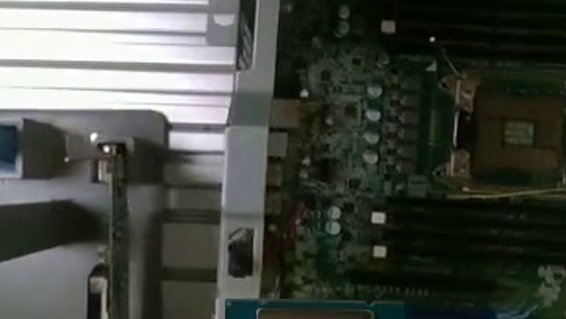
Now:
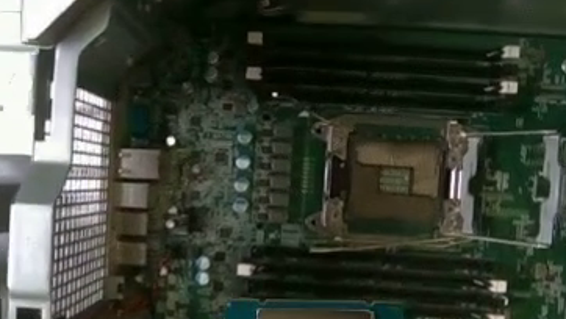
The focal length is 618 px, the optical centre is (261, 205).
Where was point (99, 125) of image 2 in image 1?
hidden
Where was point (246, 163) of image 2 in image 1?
[377, 115]
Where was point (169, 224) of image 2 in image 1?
[303, 174]
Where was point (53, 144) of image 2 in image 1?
[256, 73]
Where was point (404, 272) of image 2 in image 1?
[528, 222]
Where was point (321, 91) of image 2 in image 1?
[449, 46]
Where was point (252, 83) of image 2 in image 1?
[384, 37]
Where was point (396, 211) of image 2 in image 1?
[520, 163]
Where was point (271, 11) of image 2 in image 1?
out of view
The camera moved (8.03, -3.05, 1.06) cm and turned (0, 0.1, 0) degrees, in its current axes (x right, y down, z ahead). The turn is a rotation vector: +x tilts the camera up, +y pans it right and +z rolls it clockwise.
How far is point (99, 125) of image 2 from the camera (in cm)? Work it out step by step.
Same point in image 1: hidden, so can't triangulate
Depth ≈ 32.5 cm
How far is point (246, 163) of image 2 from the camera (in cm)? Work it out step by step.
Same point in image 1: (377, 115)
Lens distortion: small
Corrected for the turn = (377, 115) rotated by (0, -0.1, 0) degrees = (376, 115)
Shift in x = 376 − 246 = 130 px
Pixels from centre = 376 − 261 = 115 px
Depth = (focal length × move right − pixels from centre × move ahead) / shift = (618 × 8.03 − 115 × 1.06) / 130 = (4962.54 − 121.9) / 130 = 4840.64 / 130 = 37.2 cm
